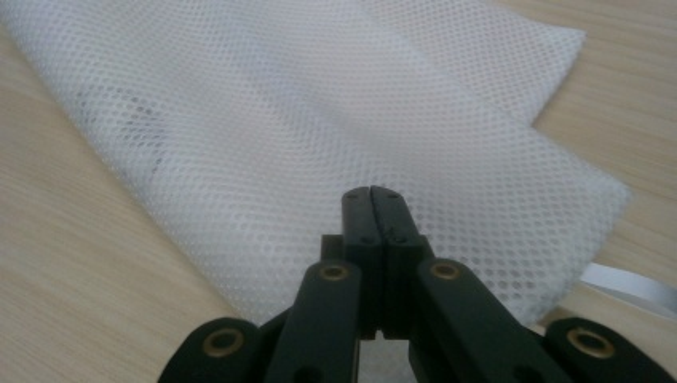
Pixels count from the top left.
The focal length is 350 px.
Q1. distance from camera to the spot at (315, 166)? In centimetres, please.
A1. 15.4 cm

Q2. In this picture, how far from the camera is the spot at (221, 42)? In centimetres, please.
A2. 18.8 cm

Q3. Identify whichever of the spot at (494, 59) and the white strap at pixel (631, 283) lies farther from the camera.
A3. the spot at (494, 59)

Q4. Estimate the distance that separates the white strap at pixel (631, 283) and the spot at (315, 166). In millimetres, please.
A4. 143 mm

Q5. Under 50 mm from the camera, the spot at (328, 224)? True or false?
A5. false

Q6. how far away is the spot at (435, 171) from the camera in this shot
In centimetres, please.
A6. 15.3 cm

